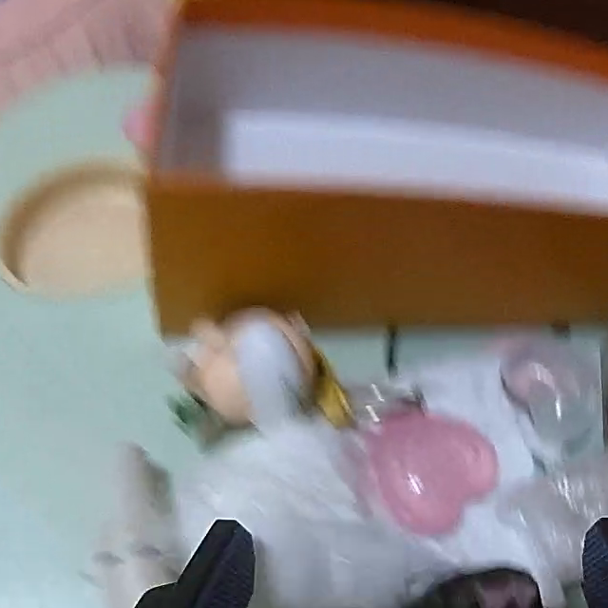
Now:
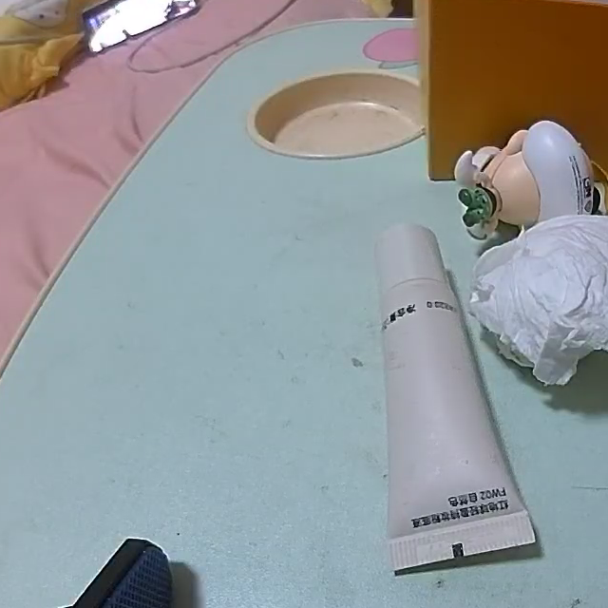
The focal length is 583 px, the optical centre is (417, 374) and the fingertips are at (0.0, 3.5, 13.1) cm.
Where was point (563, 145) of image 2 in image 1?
[275, 358]
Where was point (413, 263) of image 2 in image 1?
[122, 500]
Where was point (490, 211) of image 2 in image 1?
[200, 419]
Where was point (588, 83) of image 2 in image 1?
[323, 250]
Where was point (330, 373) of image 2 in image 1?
[63, 587]
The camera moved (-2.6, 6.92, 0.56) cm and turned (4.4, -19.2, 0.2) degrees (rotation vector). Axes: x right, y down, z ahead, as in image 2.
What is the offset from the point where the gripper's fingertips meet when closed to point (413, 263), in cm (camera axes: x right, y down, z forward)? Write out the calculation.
Match in image 1: (122, 500)
Lens distortion: noticeable, but triangulation still works here
Corrected for the turn = (122, 500) rotated by (-4.4, 19.2, -0.2) degrees = (336, 533)
Parallax in y = 533 - 263 = 270 px
Pixels from centre = 533 - 374 = 159 px
Depth = (focal length × move down - pixels from centre × move ahead) / parallax = (583 × 6.92 - 159 × 0.56) / 270 = (4034.36 - 89.04) / 270 = 3945.32 / 270 = 14.6 cm
Right of the camera = (x - centre x) × depth / focal length = (413 - 417) × 14.6 / 583 = -0.1 cm
Down from the camera = (y - centre y) × depth / focal length = (263 - 374) × 14.6 / 583 = -2.8 cm
From the fingertips = (right, down, depth) - fingertips = (-0.1, -2.8, 14.6) - (0.0, 3.5, 13.1) = (-0.1, -6.3, 1.5) cm
Between the fingers? no
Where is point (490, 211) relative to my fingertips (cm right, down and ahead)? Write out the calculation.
Match in image 1: (200, 419)
Lens distortion: small
Corrected for the turn = (200, 419) rotated by (-4.4, 19.2, -0.2) degrees = (404, 461)
Parallax in y = 461 - 211 = 250 px
Pixels from centre = 461 - 374 = 87 px
Depth = (focal length × move down - pixels from centre × move ahead) / parallax = (583 × 6.92 - 87 × 0.56) / 250 = (4034.36 - 48.72) / 250 = 3985.64 / 250 = 15.9 cm
Right of the camera ≈ 2.1 cm
Down from the camera ≈ -4.6 cm
From the fingertips = (right, down, depth) - fingertips = (2.1, -4.6, 15.9) - (0.0, 3.5, 13.1) = (2.1, -8.1, 2.8) cm
Between the fingers? no
